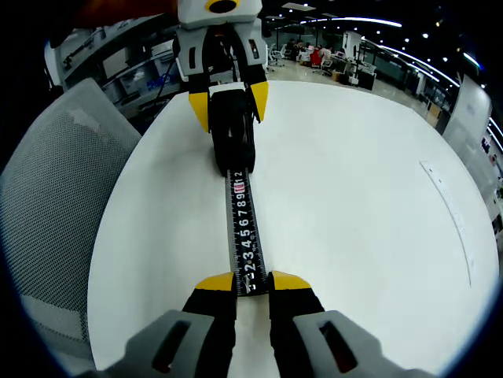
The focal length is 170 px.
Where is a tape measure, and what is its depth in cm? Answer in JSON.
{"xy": [250, 272], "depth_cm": 11.5}
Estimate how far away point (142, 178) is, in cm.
20.3
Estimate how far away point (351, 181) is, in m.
0.18
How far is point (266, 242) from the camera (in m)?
0.14
